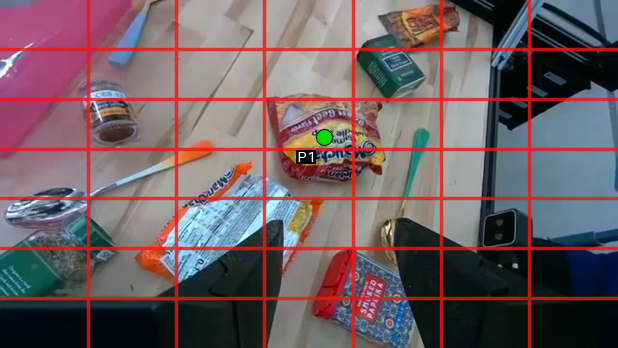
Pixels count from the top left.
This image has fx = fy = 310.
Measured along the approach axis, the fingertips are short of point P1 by 0.225 m.
